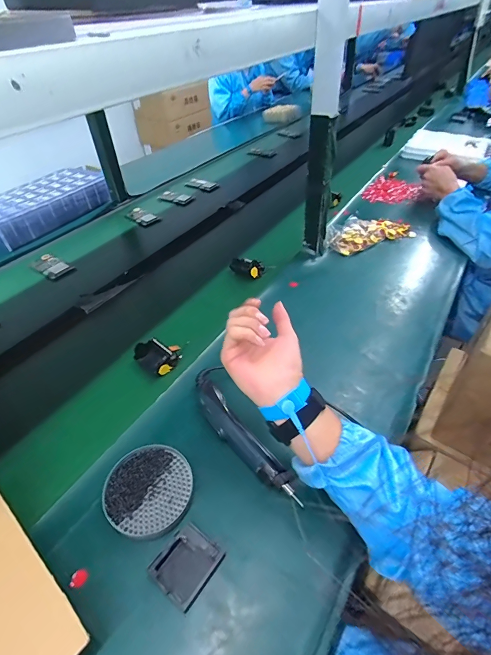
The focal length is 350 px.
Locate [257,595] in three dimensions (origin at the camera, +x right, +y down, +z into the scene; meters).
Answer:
(0.013, 0.300, 0.392)

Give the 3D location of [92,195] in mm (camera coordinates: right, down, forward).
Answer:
(-493, -425, 1132)

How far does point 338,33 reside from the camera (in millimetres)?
596

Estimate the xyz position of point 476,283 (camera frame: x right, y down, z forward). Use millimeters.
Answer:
(660, -127, 1005)

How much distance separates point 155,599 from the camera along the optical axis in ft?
1.285

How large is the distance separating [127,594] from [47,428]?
255mm

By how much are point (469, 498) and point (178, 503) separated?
13.34 inches

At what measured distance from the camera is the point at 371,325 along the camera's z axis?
696 millimetres

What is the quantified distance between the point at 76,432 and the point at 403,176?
54.84 inches

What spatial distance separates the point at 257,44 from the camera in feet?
1.617

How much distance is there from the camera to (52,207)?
103.3 cm

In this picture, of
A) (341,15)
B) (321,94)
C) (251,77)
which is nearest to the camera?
(341,15)

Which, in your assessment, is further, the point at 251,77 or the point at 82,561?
the point at 251,77

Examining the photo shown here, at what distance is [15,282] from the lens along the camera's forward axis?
2.887 ft

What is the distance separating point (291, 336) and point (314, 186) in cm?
45.3

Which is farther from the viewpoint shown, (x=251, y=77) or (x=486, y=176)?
(x=251, y=77)

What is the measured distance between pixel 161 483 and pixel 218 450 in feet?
0.283

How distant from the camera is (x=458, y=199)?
91.2 cm

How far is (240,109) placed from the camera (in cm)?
208.6

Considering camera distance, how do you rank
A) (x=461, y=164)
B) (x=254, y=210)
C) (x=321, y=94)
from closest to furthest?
(x=321, y=94), (x=254, y=210), (x=461, y=164)

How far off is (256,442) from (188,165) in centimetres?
227.9

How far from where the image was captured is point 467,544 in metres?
0.349

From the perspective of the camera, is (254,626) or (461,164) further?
(461,164)
